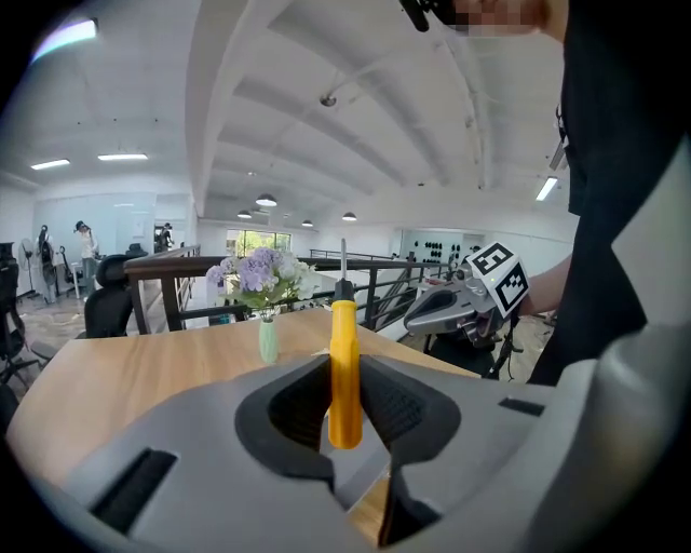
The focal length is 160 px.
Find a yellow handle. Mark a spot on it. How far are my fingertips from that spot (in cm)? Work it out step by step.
Where the fingertips would meet: pixel (355, 352), depth: about 11.0 cm
Yellow handle: pixel (346, 366), depth: about 10.7 cm
Ahead = object depth - fingertip depth = 10.7 - 11.0 = -0.3 cm
Right of the fingertips: about -0.7 cm
Down from the fingertips: about 1.0 cm
Total distance = sqrt(ahead^2 + right^2 + down^2) = sqrt((-0.3)^2 + (-0.7)^2 + 1.0^2) = 1.3 cm
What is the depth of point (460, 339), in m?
1.068
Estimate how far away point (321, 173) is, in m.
4.285
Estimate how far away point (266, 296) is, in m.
0.357
